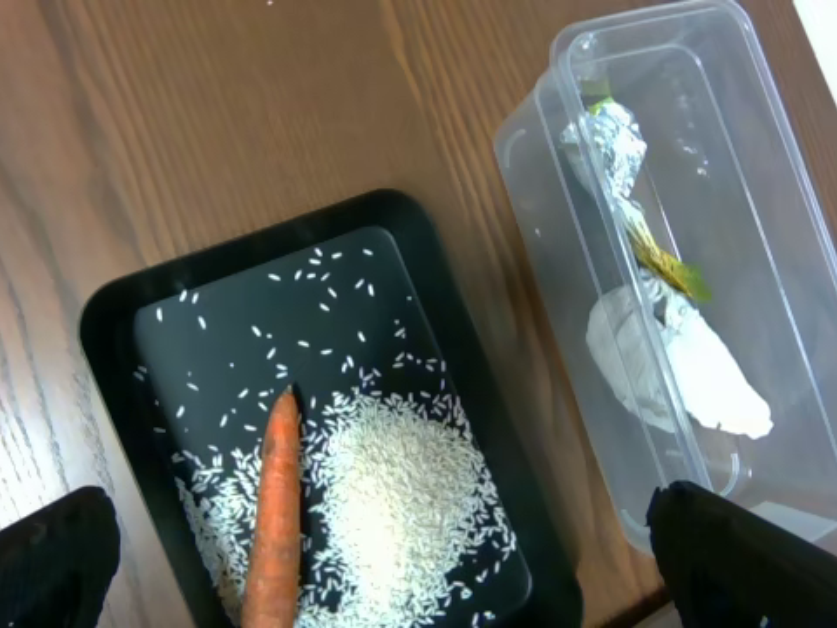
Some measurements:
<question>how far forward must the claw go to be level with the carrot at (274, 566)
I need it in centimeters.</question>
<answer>approximately 12.9cm</answer>
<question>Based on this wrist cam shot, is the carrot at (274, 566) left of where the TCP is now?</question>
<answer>yes</answer>
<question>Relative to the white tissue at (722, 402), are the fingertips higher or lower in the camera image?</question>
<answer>lower</answer>
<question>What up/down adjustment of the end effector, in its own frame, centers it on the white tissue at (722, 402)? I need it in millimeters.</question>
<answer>down: 127mm</answer>
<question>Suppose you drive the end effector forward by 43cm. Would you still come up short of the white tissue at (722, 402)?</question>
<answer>no</answer>
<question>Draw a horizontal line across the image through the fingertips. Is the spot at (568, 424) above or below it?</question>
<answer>above</answer>
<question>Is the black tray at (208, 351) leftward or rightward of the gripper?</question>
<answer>left</answer>
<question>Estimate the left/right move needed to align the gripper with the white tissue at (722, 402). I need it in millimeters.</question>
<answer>right: 209mm</answer>
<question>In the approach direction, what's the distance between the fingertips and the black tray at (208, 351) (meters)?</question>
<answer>approximately 0.197m</answer>
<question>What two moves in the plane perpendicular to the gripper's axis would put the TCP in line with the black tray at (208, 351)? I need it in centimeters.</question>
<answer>left: 9.3cm; down: 8.1cm</answer>
